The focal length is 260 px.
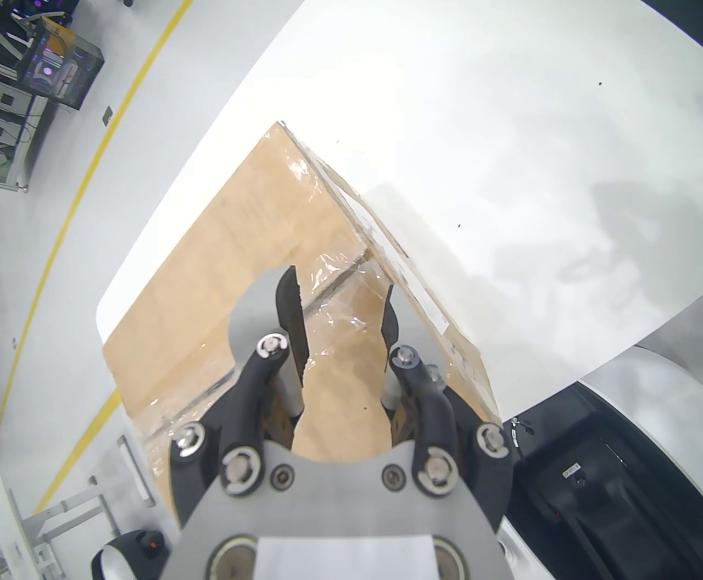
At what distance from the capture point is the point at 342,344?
0.154 meters

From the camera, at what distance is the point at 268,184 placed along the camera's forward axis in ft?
0.571

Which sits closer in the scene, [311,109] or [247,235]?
[247,235]

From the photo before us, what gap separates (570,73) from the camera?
0.239 m

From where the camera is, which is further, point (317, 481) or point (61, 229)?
point (61, 229)

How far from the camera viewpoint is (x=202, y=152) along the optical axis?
43.9cm

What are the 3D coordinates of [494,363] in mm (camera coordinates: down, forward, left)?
(76, 275, -161)

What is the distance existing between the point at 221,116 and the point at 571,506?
101.3 centimetres

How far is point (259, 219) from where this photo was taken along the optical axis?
0.582 ft

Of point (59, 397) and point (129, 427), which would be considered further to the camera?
point (59, 397)

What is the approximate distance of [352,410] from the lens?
0.154 meters

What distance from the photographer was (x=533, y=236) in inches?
10.23

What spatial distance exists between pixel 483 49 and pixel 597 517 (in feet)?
2.749

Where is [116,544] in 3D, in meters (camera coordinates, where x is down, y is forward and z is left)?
(1.456, 1.331, 1.304)

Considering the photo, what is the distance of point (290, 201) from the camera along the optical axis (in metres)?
0.167

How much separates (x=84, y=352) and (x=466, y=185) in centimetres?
258.8

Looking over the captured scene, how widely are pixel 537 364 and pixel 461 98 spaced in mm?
299
